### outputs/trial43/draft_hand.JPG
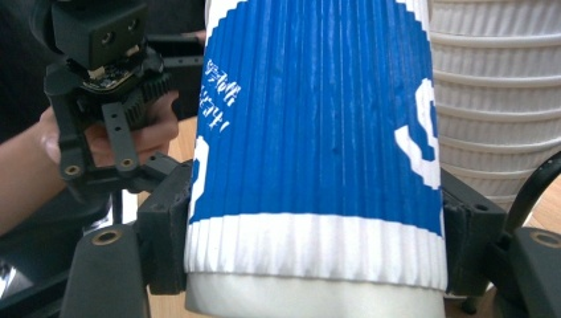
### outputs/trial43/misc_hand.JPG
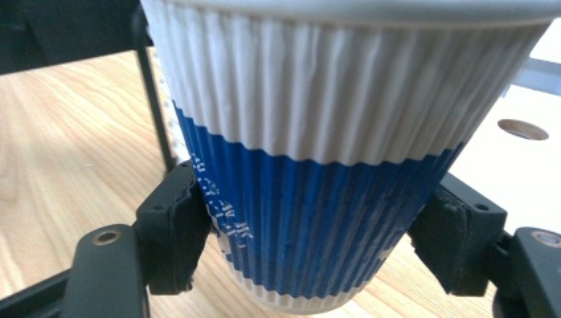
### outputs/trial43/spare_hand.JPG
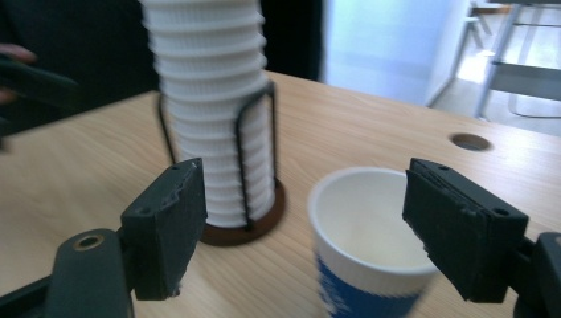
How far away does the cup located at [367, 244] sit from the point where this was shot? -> 7.7 inches, roughly.
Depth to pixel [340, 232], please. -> It's 7.4 inches away.
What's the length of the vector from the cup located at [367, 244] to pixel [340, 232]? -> Roughly 0.9 inches.
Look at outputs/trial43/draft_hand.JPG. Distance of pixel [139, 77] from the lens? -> Depth: 6.7 inches.
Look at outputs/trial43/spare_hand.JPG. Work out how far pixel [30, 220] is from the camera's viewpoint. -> Estimated at 11.5 inches.
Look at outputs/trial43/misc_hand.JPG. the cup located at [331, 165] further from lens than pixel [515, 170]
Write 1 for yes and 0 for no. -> 0
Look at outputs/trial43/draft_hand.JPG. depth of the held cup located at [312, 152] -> Around 2.2 inches.
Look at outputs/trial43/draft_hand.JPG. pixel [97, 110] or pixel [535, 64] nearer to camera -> Looks like pixel [535, 64].
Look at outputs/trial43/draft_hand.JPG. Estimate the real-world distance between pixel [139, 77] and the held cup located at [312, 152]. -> Best guess: 6.0 inches.
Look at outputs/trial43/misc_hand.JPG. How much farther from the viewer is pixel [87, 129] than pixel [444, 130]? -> Pixel [87, 129] is farther by 9.5 inches.
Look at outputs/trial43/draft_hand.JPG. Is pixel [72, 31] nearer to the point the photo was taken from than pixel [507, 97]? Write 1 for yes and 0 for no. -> 0
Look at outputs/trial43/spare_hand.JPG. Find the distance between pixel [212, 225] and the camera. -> It's about 10.0 inches away.
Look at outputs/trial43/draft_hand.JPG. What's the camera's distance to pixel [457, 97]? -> About 4.7 inches.
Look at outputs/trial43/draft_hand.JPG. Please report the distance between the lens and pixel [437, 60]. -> 4.7 inches from the camera.
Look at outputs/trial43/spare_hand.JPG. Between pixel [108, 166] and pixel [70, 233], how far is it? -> That's roughly 4.6 inches.
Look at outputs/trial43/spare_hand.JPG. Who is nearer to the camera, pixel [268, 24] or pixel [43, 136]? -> Pixel [43, 136], it seems.
